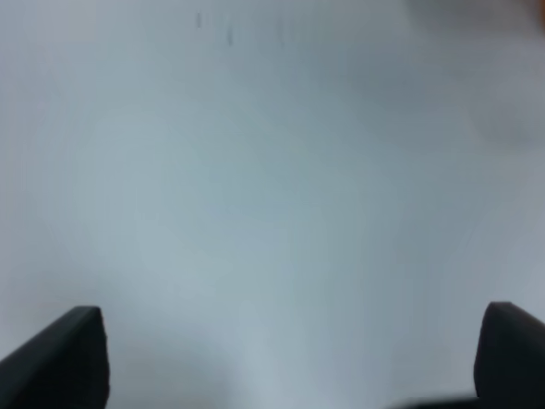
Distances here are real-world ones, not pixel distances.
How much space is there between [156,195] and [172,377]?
0.429 feet

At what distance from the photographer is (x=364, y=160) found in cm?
39.2

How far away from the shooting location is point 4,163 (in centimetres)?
38.5

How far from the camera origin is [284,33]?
1.254 ft

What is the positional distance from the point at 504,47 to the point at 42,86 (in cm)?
31.5

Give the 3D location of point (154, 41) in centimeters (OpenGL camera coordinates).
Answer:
(-7.9, 11.0, -38.0)

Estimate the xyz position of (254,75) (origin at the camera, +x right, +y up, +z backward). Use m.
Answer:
(-0.012, 0.088, -0.384)

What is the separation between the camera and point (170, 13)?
0.38 meters

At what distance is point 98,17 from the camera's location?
0.38 metres

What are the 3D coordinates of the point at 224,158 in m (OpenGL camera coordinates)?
(-0.033, 0.032, -0.389)

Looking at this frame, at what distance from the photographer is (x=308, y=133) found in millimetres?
389

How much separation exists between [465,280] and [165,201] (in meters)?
0.22

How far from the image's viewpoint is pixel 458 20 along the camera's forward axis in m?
0.38

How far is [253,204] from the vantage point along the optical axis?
0.39 meters

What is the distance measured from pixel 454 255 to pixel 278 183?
0.14 meters

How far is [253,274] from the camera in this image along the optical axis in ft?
1.30

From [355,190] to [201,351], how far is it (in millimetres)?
158

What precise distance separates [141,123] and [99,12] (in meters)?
0.08
